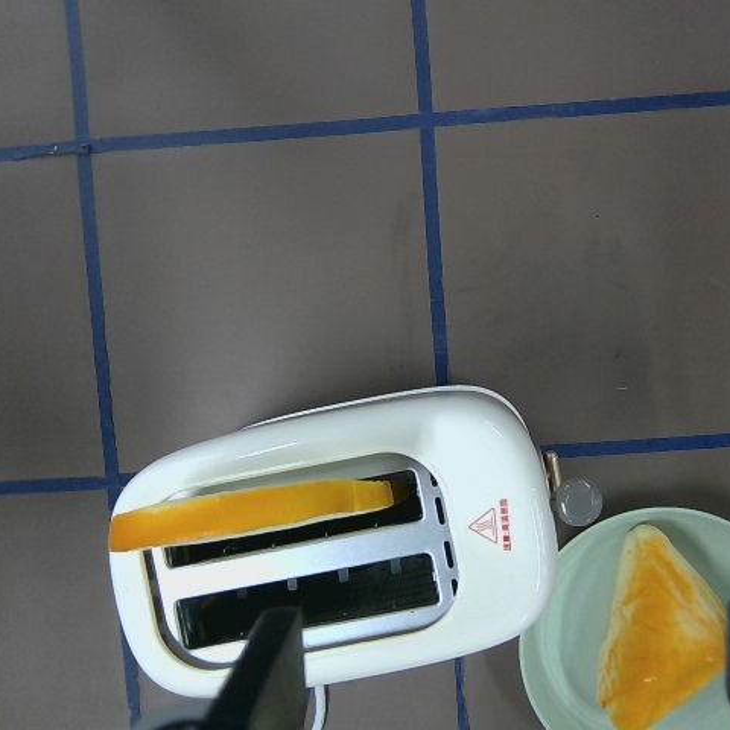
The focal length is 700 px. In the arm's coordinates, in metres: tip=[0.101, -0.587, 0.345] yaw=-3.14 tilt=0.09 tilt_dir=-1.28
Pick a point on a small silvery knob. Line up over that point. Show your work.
Small silvery knob: pixel (580, 499)
Going straight down, the gripper lands at: (494, 483)
Gap right in the picture ≈ 0.044 m
Gap up in the picture ≈ -0.012 m
Picture right, in the arm's axes = (cos(yaw), sin(yaw)) = (cos(-3.14), sin(-3.14)) = (-1.000, -0.002)
Picture up, in the arm's axes = (-sin(yaw), cos(yaw)) = (0.002, -1.000)
Move = gap right × picture right + gap up × picture up = 0.044 × (-1.000, -0.002) + (-0.012) × (0.002, -1.000) = (-0.044, 0.012) m
Target = tip + move = (0.101, -0.587) + (-0.044, 0.012) = (0.057, -0.575) m
Distance to move = √((-0.044)² + 0.012²) = 0.046 m
Lined up before moving (within 0.02 m)? 0.046 ≥ 0.02, so no
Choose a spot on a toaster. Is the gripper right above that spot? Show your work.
Toaster: pixel (493, 458)
Going straight down, the gripper lands at: (494, 483)
Gap right in the picture ≈ -0.001 m
Gap up in the picture ≈ 0.012 m
Picture right, in the arm's axes = (cos(yaw), sin(yaw)) = (cos(-3.14), sin(-3.14)) = (-1.000, -0.002)
Picture up, in the arm's axes = (-sin(yaw), cos(yaw)) = (0.002, -1.000)
Move = gap right × picture right + gap up × picture up = -0.001 × (-1.000, -0.002) + 0.012 × (0.002, -1.000) = (0.001, -0.012) m
Target = tip + move = (0.101, -0.587) + (0.001, -0.012) = (0.102, -0.599) m
Distance to move = √(0.001² + (-0.012)²) = 0.012 m
Lined up (within 0.02 m)? 0.012 < 0.02, so yes
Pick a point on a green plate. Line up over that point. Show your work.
Green plate: pixel (569, 641)
Going straight down, the gripper lands at: (494, 483)
Gap right in the picture ≈ 0.056 m
Gap up in the picture ≈ -0.147 m
Picture right, in the arm's axes = (cos(yaw), sin(yaw)) = (cos(-3.14), sin(-3.14)) = (-1.000, -0.002)
Picture up, in the arm's axes = (-sin(yaw), cos(yaw)) = (0.002, -1.000)
Move = gap right × picture right + gap up × picture up = 0.056 × (-1.000, -0.002) + (-0.147) × (0.002, -1.000) = (-0.056, 0.147) m
Target = tip + move = (0.101, -0.587) + (-0.056, 0.147) = (0.045, -0.440) m
Distance to move = √((-0.056)² + 0.147²) = 0.157 m
Lined up before moving (within 0.02 m)? 0.157 ≥ 0.02, so no
